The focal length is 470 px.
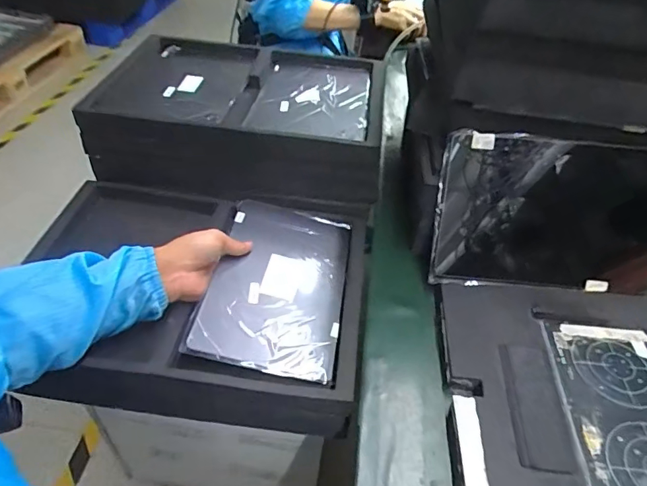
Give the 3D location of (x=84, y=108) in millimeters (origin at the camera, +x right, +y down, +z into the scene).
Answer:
(-291, -164, 569)

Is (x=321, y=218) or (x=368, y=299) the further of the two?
(x=321, y=218)

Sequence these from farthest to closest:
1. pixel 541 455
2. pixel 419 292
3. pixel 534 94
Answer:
pixel 419 292 → pixel 534 94 → pixel 541 455

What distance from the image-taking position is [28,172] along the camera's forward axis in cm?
134.7

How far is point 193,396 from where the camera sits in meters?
0.496

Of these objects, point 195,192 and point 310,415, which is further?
point 195,192

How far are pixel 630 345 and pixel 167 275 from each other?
0.501 meters

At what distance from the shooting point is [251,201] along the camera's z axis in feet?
2.128

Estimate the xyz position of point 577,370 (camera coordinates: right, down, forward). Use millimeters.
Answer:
(260, 130, 478)

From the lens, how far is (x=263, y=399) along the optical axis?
1.594 feet

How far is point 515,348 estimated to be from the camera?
489 mm

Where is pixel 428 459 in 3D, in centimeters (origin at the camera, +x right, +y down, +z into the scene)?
(9.8, 20.1, 43.4)

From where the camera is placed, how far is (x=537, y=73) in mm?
473

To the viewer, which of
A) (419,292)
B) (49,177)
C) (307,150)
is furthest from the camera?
(49,177)

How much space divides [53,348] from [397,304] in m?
0.360

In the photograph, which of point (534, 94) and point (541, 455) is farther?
point (534, 94)

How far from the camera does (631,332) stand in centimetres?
50.9

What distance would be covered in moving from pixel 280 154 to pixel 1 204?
1.104 m

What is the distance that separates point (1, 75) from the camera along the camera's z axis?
1317mm

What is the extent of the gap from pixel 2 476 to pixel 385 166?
24.60 inches

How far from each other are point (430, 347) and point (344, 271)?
165mm

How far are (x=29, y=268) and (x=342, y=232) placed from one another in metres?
0.376

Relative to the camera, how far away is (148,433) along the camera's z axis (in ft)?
2.596
